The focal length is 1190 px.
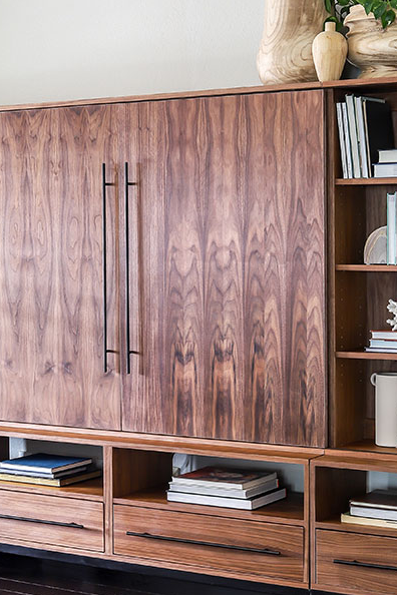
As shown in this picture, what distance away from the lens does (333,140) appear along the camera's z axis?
159 inches

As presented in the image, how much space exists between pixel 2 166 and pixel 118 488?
1355mm

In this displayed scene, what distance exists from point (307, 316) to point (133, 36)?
154 cm

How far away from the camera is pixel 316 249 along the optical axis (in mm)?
4043

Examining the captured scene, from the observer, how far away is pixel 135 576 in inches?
184

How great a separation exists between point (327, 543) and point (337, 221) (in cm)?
108

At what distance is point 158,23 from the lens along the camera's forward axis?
482 cm

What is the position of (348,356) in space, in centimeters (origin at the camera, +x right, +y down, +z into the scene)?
(51, 20, 405)

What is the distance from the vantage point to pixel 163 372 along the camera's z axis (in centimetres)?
437

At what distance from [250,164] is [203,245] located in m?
0.34

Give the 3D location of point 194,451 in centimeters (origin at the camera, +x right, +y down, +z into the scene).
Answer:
(-1, 54, 420)

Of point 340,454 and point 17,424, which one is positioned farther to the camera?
point 17,424

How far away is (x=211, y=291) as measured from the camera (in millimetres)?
4252

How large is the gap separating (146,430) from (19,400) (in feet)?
1.99

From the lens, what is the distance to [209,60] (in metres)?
4.71

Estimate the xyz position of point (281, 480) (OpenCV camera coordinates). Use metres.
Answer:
(0.32, 0.70, 4.58)

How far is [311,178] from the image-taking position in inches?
159

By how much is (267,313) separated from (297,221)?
0.34 meters

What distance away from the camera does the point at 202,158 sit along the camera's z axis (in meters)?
4.25
